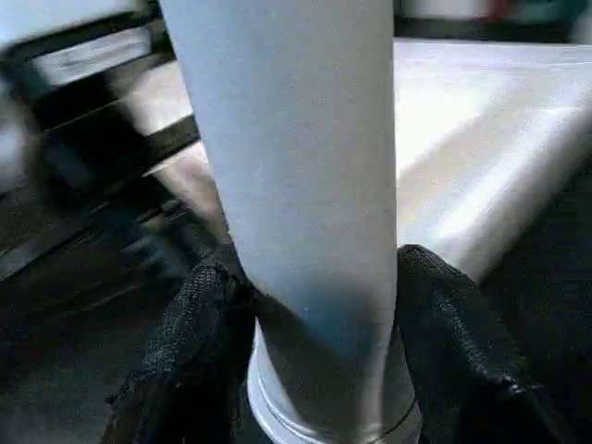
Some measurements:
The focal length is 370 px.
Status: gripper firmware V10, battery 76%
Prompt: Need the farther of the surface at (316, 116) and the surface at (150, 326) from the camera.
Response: The surface at (150, 326)

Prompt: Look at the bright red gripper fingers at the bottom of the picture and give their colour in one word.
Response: Black

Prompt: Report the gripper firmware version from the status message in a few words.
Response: V10

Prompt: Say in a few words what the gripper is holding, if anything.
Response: a pale, tapered cylinder

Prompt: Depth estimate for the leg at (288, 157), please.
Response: 59 mm

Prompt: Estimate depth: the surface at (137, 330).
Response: 232 mm

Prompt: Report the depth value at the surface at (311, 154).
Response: 59 mm

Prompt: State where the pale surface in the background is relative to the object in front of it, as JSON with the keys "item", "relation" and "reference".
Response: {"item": "pale surface", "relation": "behind", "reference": "tapered cylinder"}

